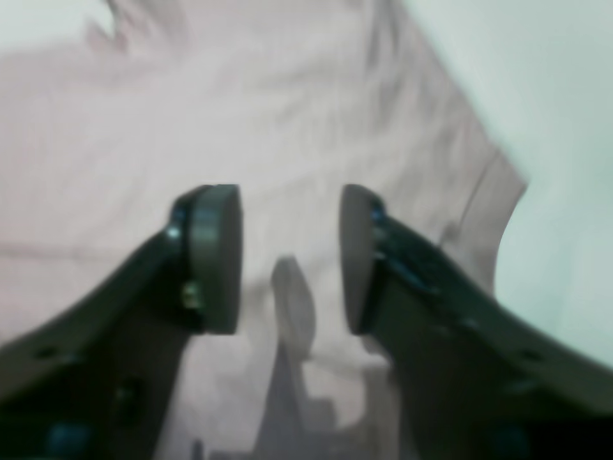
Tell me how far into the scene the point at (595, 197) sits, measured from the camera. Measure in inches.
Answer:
6.2 in
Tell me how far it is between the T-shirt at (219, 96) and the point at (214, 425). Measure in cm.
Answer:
18.8 cm
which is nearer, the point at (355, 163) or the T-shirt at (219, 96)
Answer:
The point at (355, 163)
